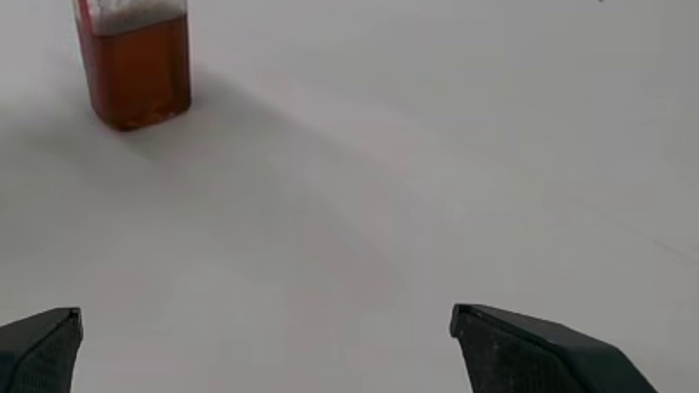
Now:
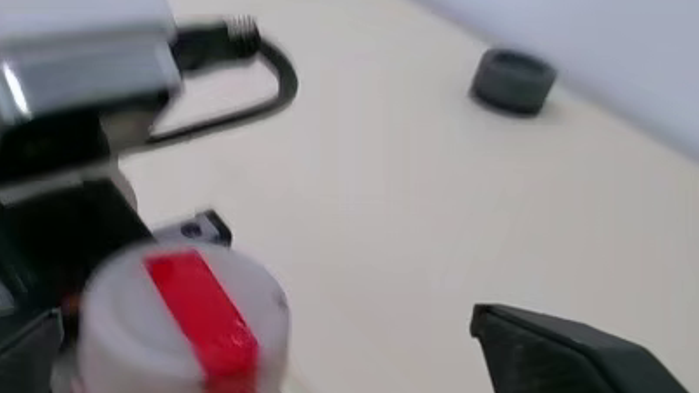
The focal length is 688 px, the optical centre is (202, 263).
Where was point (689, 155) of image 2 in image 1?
out of view
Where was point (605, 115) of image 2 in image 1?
out of view
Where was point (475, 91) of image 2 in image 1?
out of view
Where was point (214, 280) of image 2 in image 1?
moved
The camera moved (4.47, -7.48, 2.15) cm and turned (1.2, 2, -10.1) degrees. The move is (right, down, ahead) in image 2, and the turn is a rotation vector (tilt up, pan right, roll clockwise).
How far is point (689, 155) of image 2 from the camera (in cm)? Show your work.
Match in image 1: out of view, so can't triangulate
Estimated depth ≈ 56.9 cm
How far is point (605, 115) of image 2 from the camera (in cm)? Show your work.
Match in image 1: out of view, so can't triangulate
Estimated depth ≈ 60.7 cm
